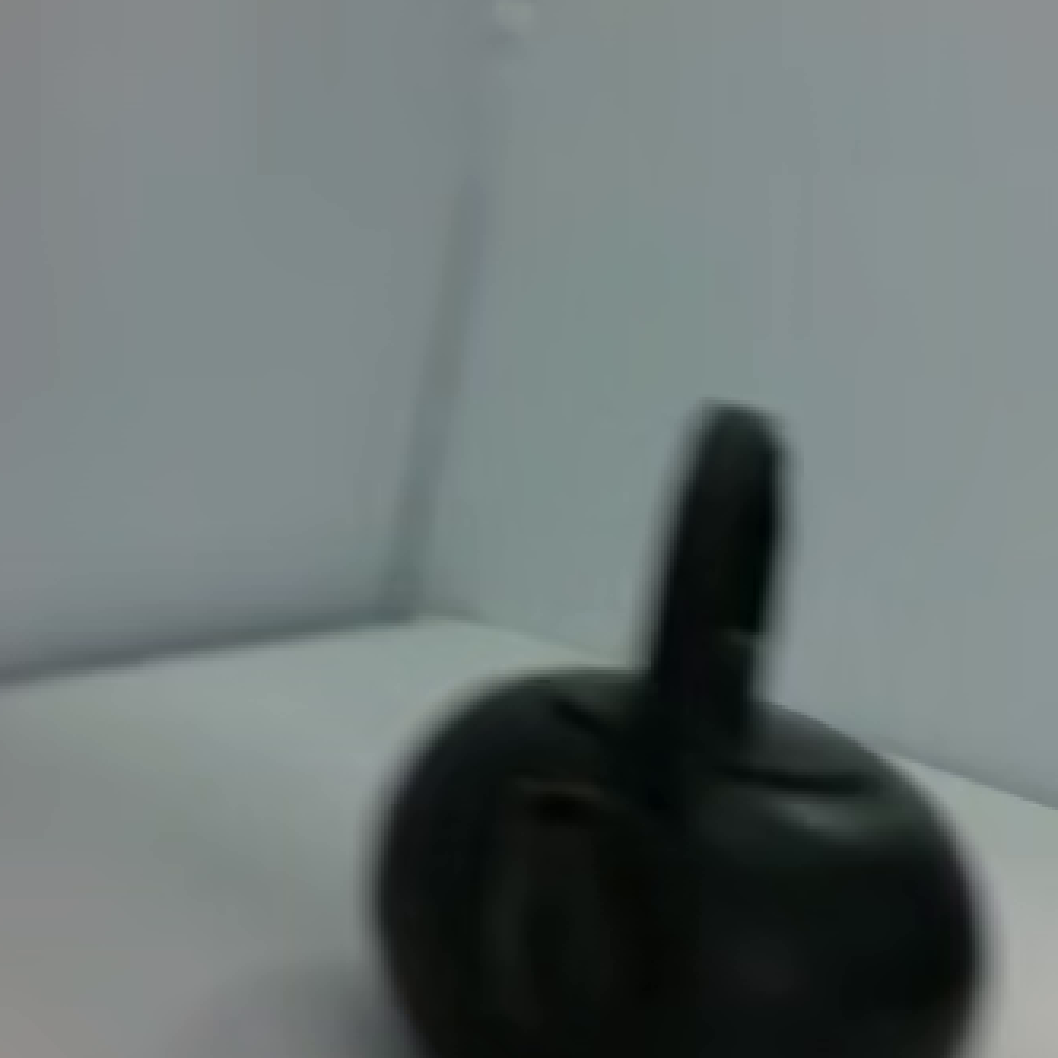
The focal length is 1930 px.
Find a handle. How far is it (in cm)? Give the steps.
Location: (719, 548)
Opposite edges: (674, 809), (756, 411)
Size in the image = √((756 − 674)² + (809 − 411)²) = 406 px
Real size ≈ 8.4 cm
Depth = focal length × real size / size in the image = 1930 × 8.4 / 406 = 39.9 cm
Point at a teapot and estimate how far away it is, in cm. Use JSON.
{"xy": [681, 961], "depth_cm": 37.1}
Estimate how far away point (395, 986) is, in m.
0.422
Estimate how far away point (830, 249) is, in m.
0.815
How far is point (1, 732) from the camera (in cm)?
61.6
